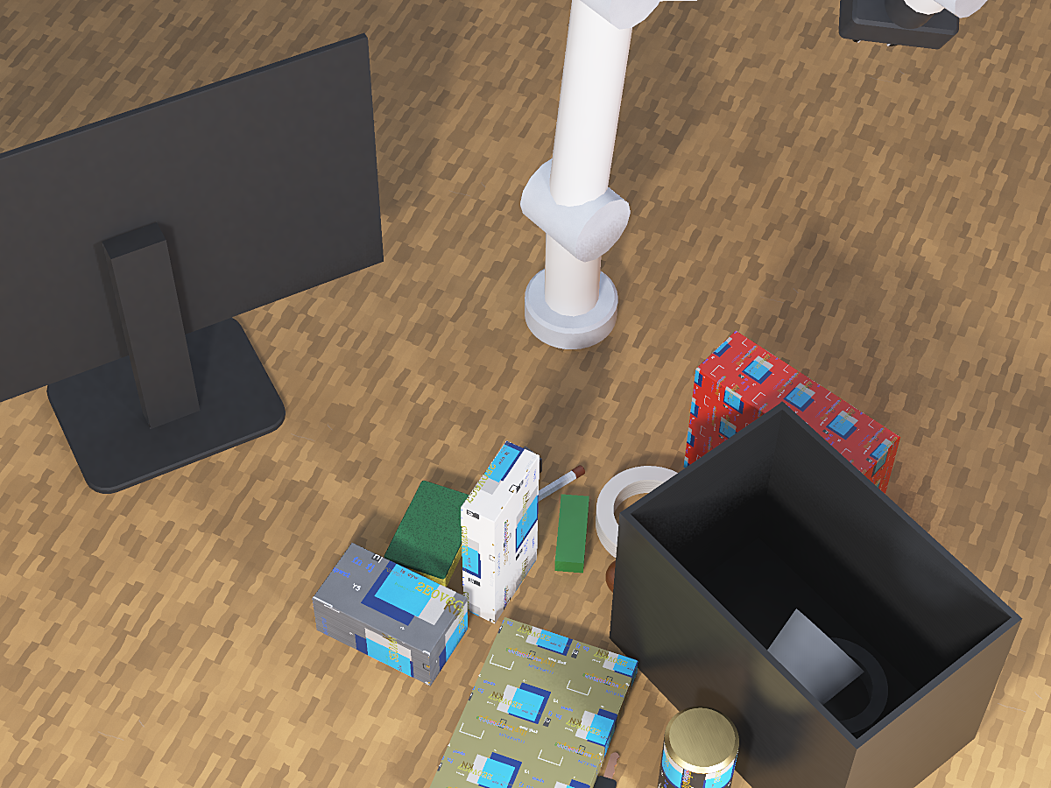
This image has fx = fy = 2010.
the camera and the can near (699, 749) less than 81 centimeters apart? No.
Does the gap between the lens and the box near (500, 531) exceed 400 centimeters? No.
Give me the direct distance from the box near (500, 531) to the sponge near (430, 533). About 16 centimeters apart.
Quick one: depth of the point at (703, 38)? It's about 249 centimeters away.
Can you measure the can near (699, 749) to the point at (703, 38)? Estimated: 105 centimeters.
